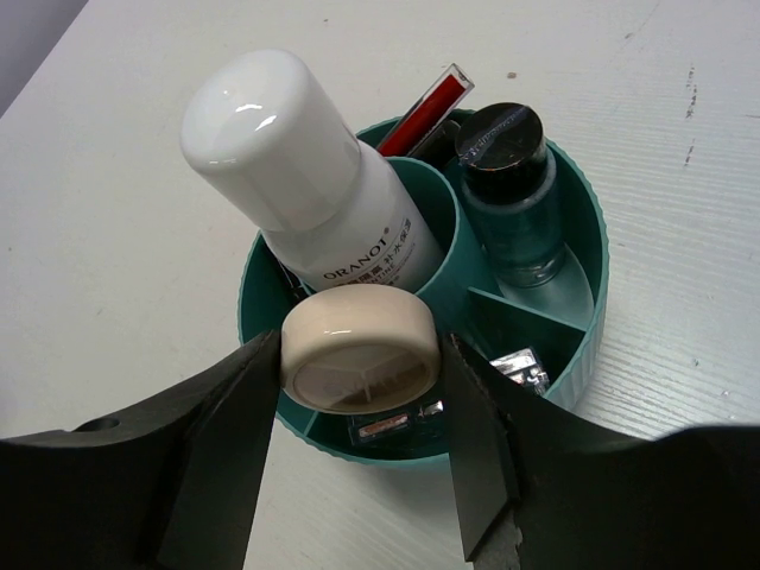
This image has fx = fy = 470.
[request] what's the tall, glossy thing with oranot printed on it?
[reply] a white spray-style bottle
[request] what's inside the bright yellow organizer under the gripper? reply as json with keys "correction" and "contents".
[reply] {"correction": "the organizer is teal, not yellow", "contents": "bottles, a slim red tube and other small items"}
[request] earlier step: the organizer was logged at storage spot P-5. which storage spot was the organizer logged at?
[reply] it was logged at storage spot P-5.
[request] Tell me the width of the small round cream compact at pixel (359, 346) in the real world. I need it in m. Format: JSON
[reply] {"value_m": 0.044}
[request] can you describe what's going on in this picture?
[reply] a black gripper is holding a round, cream-coloured object over a teal divided organizer on a pale tabletop. the organizer has cosmetics in it, including bottles and a few smaller items.
